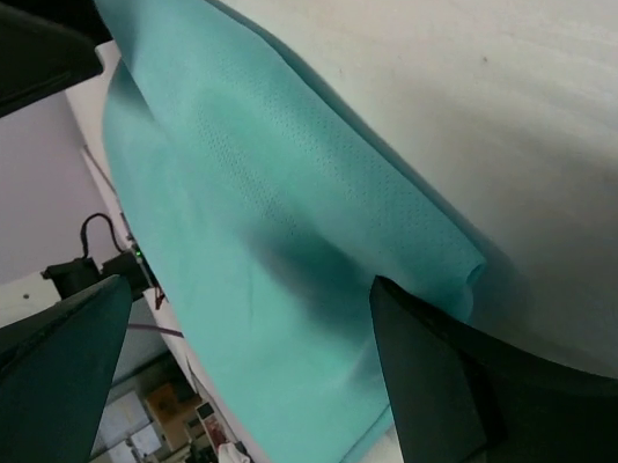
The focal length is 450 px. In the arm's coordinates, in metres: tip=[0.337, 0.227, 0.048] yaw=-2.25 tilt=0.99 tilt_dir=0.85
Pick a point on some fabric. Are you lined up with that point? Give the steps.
Fabric: pixel (267, 215)
Going straight down, the gripper lands at: (301, 259)
Error right in the image ≈ -0.017 m
Error up in the image ≈ 0.008 m
Image right, in the arm's axes = (cos(yaw), sin(yaw)) = (cos(-2.25), sin(-2.25)) = (-0.628, -0.778)
Image up, in the arm's axes = (-sin(yaw), cos(yaw)) = (0.778, -0.628)
Move = error right * image right + error up * image up = -0.017 * (-0.628, -0.778) + 0.008 * (0.778, -0.628) = (0.017, 0.008) m
Goal = tip + move = (0.337, 0.227) + (0.017, 0.008) = (0.354, 0.235) m
Length of the move = sqrt(0.017^2 + 0.008^2) = 0.019 m
Lined up (within 0.02 m)? 0.019 < 0.02, so yes
